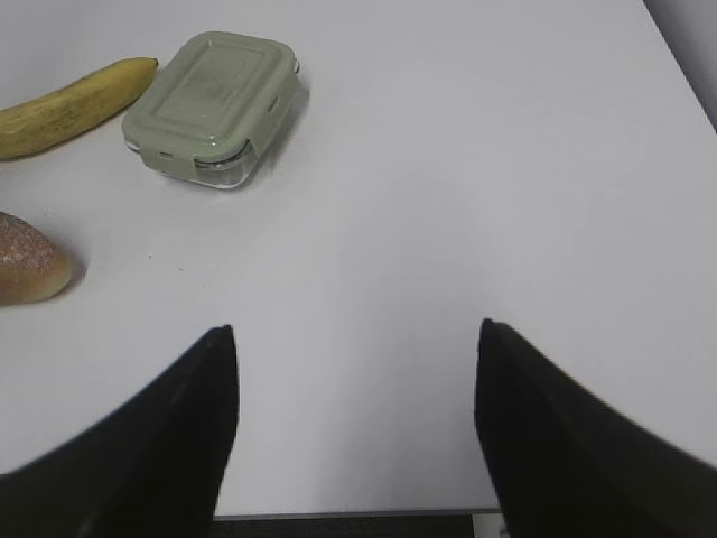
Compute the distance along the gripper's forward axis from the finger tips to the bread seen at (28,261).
0.234 meters.

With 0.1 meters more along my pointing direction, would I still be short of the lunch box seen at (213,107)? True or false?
True.

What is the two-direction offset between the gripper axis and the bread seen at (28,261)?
Left 0.210 meters; down 0.085 meters.

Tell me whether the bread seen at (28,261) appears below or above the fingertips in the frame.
Above.

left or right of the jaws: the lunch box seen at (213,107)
Left.

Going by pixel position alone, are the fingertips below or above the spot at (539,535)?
Above.

